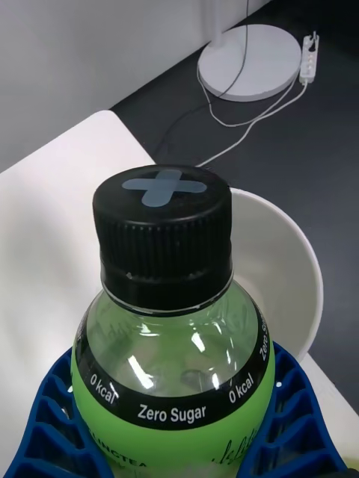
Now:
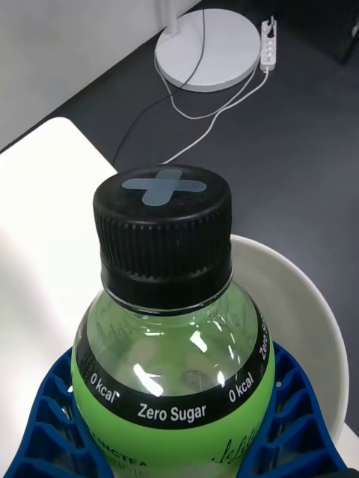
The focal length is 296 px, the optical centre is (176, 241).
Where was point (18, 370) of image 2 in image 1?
[50, 320]
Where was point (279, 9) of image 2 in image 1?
[323, 24]
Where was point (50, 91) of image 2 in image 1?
[99, 96]
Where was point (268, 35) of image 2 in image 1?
[310, 49]
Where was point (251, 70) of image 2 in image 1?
[290, 82]
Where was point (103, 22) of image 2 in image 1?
[152, 35]
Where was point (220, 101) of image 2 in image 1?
[256, 111]
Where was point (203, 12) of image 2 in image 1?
[246, 26]
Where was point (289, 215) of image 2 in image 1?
[316, 223]
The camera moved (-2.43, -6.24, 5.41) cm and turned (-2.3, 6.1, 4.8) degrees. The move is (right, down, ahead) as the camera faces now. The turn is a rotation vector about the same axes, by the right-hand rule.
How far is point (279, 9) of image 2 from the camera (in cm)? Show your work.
In image 1: (323, 24)
Lens distortion: too large to triangulate
Depth ≈ 172.2 cm
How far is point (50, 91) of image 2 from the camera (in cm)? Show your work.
In image 1: (99, 96)
Lens distortion: small
Corrected for the turn = (99, 96) rotated by (2.3, -6.1, -4.8) degrees = (49, 84)
Shift in y = 84 − 91 = -7 px, too small to triangulate
Depth ≈ 153.6 cm
